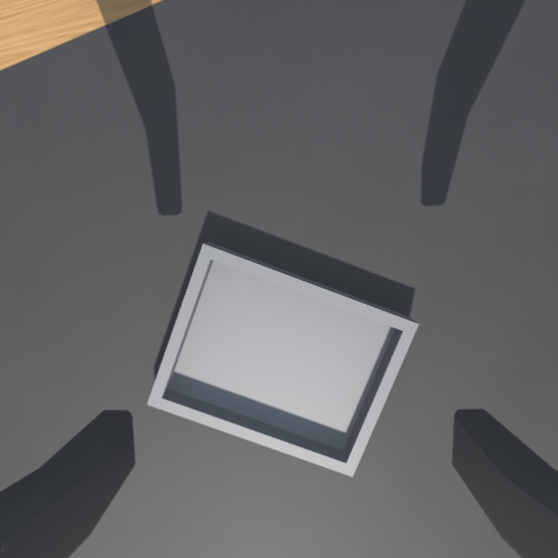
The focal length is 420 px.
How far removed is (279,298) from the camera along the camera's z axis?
0.193 meters

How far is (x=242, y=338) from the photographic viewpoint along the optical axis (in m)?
0.196

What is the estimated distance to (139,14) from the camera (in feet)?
0.587

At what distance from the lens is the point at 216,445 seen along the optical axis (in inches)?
8.14

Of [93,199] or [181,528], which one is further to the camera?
[181,528]

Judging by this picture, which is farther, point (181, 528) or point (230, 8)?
point (181, 528)

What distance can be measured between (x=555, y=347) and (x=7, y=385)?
26.1 centimetres

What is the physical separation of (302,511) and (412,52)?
220 millimetres

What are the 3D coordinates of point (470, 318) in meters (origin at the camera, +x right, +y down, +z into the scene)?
(0.090, 0.018, 0.197)

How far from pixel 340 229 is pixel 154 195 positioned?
8.5 centimetres

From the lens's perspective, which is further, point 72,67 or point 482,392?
point 482,392

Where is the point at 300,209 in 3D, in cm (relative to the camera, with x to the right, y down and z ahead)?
(1.0, -3.1, 19.0)

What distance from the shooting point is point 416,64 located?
7.14 inches

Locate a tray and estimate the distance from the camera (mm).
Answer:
(280, 360), 197 mm

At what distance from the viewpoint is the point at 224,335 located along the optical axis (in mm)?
196

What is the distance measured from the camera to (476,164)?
18.7cm

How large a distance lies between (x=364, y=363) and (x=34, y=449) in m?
0.166

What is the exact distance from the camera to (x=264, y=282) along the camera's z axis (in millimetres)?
192
